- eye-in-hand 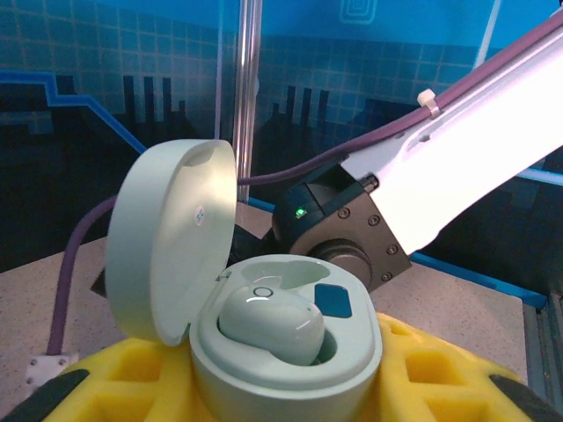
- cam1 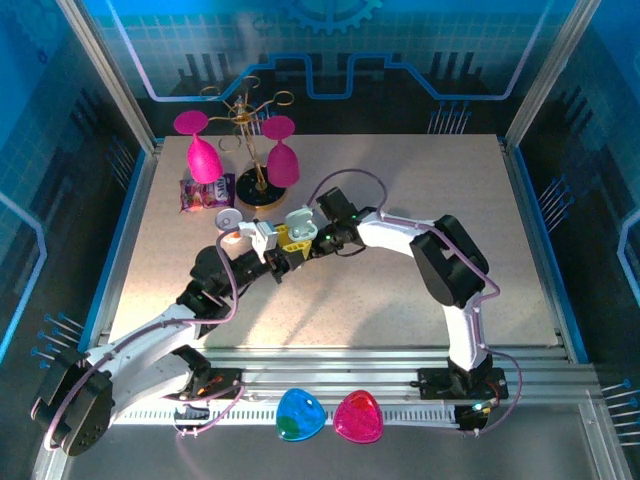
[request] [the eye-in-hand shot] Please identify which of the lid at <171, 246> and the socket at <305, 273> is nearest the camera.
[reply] The lid
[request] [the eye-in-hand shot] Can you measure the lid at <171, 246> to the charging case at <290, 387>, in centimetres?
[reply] About 3.9cm
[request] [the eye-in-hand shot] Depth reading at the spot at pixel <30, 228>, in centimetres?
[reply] About 54.5cm
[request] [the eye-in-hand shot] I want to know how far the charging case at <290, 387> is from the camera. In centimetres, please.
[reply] About 6.1cm
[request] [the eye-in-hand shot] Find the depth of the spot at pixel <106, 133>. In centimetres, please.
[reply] About 61.2cm
